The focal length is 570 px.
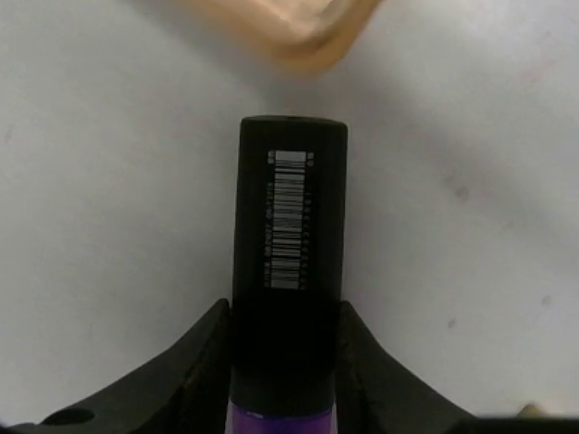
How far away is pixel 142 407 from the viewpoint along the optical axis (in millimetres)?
80

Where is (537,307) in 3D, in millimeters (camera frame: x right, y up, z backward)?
(64, -24, -143)

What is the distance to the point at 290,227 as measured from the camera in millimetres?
125

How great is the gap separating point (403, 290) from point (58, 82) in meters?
0.097

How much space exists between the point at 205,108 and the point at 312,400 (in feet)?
0.242

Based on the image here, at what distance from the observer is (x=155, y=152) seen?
0.138 meters

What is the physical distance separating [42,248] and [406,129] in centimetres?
9.7

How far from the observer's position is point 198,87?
0.132 meters

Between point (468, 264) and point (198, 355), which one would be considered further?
point (468, 264)

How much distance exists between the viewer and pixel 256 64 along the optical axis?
0.130m

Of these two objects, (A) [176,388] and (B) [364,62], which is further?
(B) [364,62]

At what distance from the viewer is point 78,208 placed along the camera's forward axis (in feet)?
0.474

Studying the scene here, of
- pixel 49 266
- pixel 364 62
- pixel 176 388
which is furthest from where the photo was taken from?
pixel 49 266

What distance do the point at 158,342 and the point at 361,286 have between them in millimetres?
58

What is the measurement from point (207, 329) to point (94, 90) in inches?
2.43

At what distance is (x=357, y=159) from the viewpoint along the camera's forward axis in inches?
5.31

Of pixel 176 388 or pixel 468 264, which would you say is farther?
pixel 468 264

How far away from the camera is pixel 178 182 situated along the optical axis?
0.140 metres

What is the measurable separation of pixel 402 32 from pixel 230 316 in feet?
0.248

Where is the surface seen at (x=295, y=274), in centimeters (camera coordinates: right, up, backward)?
(0.1, -1.3, -12.8)

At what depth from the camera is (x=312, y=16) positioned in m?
0.125

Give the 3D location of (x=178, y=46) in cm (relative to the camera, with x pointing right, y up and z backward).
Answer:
(-2.5, 3.8, -13.0)

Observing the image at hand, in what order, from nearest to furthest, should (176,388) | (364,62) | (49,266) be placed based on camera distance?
(176,388), (364,62), (49,266)
